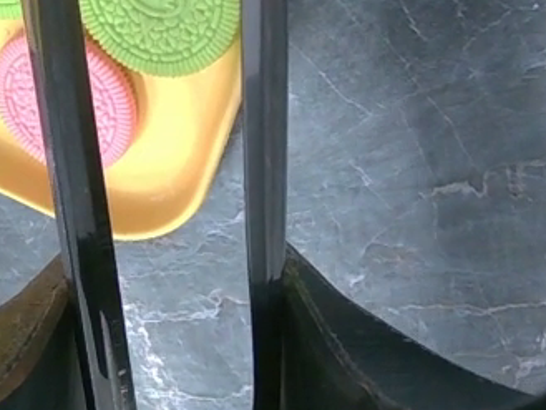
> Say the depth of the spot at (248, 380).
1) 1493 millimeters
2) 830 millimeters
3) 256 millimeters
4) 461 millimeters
3
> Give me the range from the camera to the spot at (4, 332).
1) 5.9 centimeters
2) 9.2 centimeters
2
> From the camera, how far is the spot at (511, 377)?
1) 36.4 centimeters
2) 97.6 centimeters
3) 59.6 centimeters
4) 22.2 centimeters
4
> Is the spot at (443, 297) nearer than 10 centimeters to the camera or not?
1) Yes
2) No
2
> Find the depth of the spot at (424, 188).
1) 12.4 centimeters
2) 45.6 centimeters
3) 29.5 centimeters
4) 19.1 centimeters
4
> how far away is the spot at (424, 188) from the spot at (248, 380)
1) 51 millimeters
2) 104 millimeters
2
